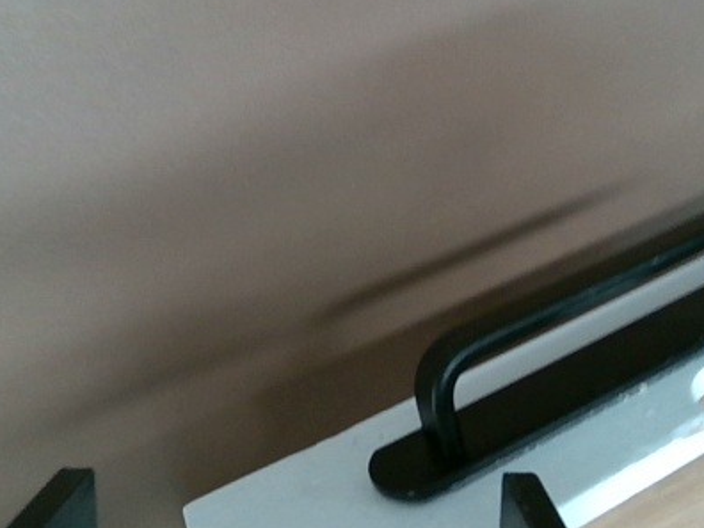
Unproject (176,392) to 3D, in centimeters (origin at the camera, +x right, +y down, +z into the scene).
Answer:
(-8.3, 6.0, 32.8)

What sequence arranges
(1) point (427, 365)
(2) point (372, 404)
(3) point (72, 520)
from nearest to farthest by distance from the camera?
(3) point (72, 520) < (1) point (427, 365) < (2) point (372, 404)

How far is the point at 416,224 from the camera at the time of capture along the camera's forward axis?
0.36 meters

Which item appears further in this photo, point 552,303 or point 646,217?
point 646,217

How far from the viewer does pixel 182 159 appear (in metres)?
0.30

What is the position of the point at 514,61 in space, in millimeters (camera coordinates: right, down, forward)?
(86, -107, 359)

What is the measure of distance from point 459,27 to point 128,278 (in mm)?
202

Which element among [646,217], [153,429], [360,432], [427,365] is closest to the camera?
[427,365]

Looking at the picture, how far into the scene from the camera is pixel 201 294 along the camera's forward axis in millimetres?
322

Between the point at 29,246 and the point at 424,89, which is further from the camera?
the point at 424,89

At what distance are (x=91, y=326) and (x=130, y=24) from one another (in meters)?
0.13

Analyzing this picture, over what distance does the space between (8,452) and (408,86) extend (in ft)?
0.82

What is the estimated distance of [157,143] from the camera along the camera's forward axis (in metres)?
0.30

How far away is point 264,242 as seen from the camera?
32.8 centimetres

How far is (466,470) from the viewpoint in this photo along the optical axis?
0.21m

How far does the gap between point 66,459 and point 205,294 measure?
97 millimetres

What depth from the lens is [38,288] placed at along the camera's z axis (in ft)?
0.96

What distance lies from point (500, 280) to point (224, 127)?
0.17m

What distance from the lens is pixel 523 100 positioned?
0.37 metres

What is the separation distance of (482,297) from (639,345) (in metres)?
0.15

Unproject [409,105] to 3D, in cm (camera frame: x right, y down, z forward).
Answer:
(2.9, -7.9, 34.1)

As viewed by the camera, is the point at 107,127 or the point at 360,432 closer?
the point at 360,432

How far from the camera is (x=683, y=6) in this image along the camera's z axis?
1.292 ft
